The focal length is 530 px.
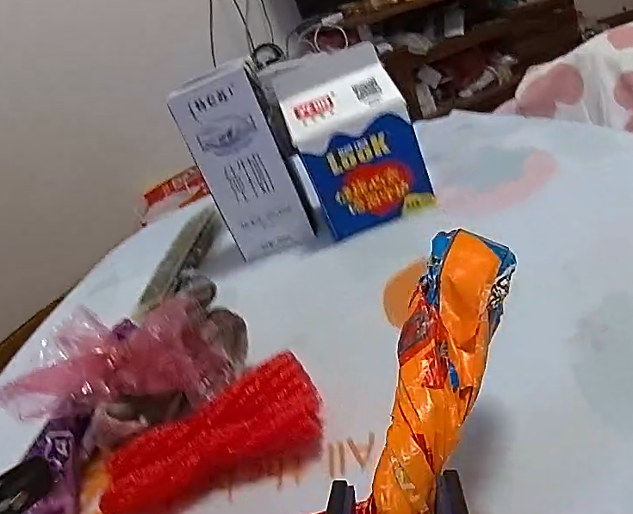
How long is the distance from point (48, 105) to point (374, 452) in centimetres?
199.0

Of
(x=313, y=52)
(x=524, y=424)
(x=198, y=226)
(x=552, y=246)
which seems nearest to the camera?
(x=524, y=424)

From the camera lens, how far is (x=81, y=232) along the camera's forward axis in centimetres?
198.3

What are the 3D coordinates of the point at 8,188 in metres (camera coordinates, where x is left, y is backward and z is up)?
(1.179, -1.787, 0.313)

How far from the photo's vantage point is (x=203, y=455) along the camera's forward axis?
8.15 inches

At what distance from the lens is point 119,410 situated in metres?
0.229

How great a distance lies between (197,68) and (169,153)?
35.2cm

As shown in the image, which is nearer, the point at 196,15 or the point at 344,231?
the point at 344,231

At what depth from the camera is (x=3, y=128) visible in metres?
1.706

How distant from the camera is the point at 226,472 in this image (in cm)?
22.1

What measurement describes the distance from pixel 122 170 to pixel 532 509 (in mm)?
2059

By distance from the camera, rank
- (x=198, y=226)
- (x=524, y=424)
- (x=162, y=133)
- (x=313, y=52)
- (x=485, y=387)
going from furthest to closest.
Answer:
1. (x=162, y=133)
2. (x=313, y=52)
3. (x=198, y=226)
4. (x=485, y=387)
5. (x=524, y=424)

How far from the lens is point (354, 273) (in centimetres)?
31.1

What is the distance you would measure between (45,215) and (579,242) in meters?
2.037

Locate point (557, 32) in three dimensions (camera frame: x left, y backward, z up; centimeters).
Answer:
(-103.4, -209.6, 107.3)

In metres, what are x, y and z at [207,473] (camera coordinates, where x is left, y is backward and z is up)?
(0.048, -0.209, -0.089)

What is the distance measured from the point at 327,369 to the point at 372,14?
174.2 centimetres

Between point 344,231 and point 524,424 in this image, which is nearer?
point 524,424

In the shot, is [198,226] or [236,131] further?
[198,226]

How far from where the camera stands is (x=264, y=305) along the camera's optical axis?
0.322 m

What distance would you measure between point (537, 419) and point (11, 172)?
2.068 metres

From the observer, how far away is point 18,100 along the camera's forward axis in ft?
5.583

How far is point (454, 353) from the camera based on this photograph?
0.412 feet
